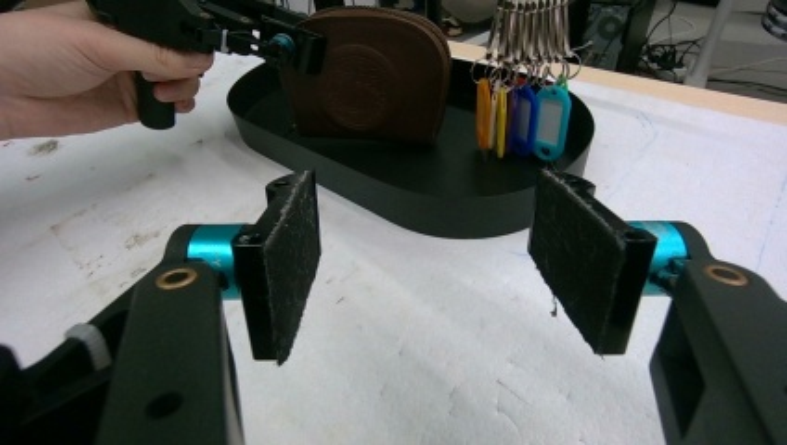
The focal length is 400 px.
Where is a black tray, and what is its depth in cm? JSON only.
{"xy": [422, 178], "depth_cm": 26.4}
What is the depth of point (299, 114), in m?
0.286
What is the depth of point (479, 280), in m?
0.201
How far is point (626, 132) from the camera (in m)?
0.278
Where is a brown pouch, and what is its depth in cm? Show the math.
Pixel: (372, 97)
Edge pixels: (283, 67), (447, 79)
Size in pixels = √((447 − 283)² + (79 − 67)²) = 164 px
Actual size ≈ 10.8 cm
Depth = focal length × actual size ÷ size in pixels = 400 × 10.8 ÷ 164 = 26.3 cm
